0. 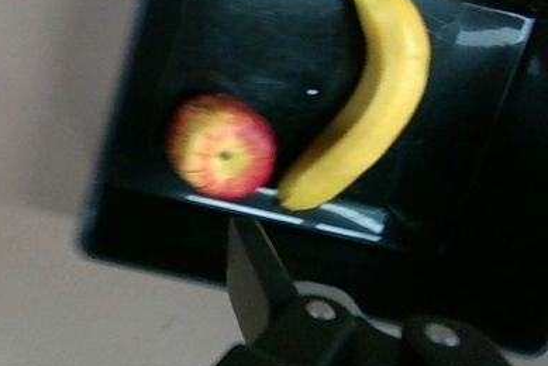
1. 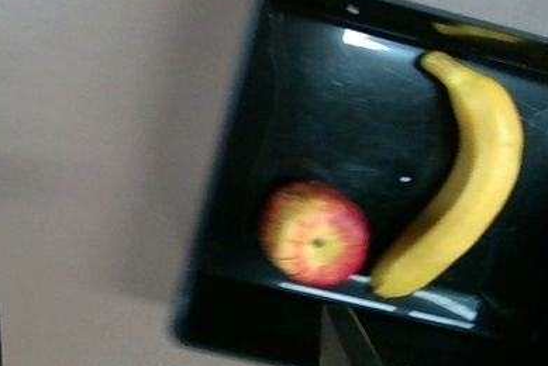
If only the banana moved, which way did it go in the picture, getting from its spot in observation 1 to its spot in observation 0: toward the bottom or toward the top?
toward the top
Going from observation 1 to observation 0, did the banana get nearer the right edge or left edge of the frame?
left edge
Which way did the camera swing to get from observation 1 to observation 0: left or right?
right
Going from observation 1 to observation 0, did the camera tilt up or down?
down
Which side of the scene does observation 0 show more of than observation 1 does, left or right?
right
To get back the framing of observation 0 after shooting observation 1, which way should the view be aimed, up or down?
down
